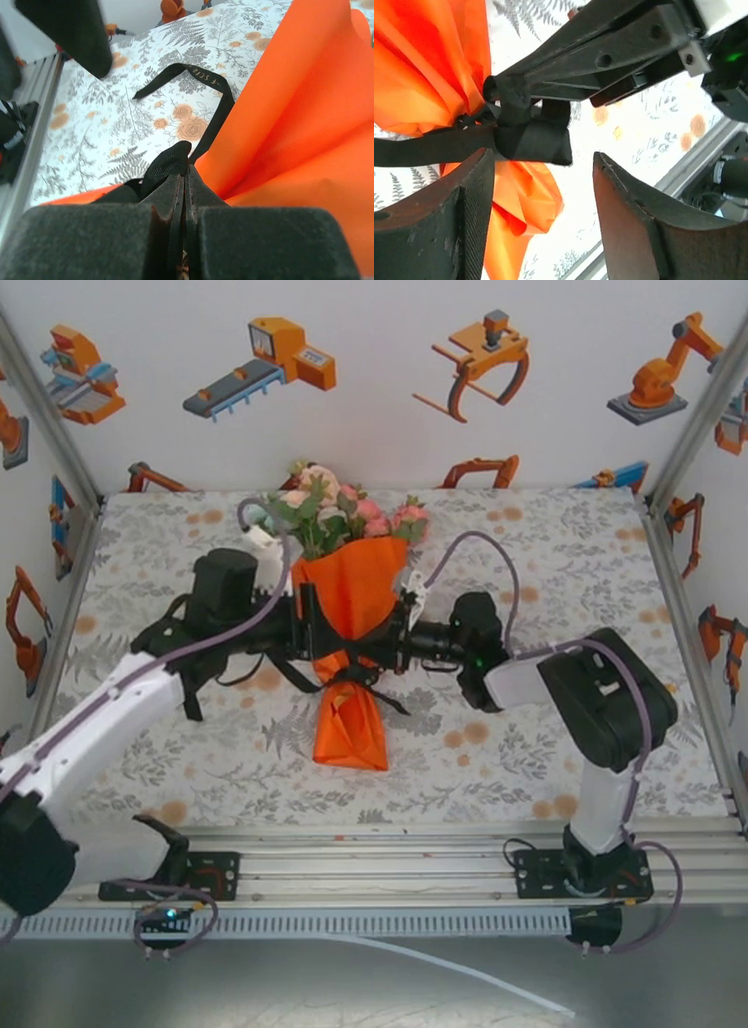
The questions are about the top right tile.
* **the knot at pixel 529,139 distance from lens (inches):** 8.4
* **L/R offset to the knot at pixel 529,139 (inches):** left 0.3
